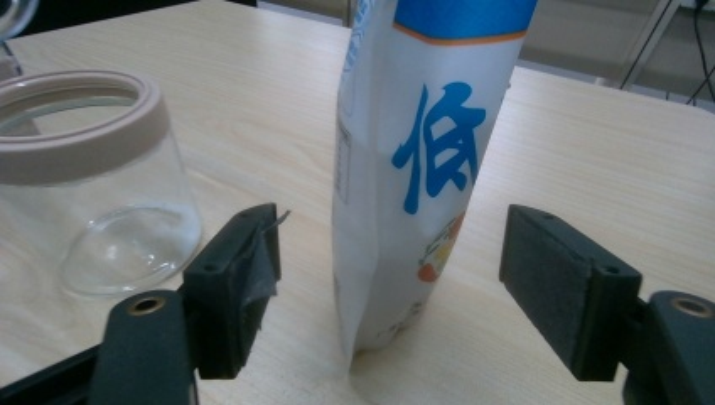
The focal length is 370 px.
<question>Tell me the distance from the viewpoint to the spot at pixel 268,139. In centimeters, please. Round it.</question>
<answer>roughly 33 cm</answer>
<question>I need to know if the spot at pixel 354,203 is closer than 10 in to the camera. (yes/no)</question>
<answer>yes</answer>
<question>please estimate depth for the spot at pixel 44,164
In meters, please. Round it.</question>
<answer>roughly 0.14 m</answer>
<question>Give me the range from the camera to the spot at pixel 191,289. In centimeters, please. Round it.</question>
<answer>roughly 7 cm</answer>
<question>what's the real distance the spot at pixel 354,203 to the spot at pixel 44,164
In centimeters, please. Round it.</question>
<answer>roughly 12 cm</answer>
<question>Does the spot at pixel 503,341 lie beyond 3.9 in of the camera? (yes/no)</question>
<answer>yes</answer>
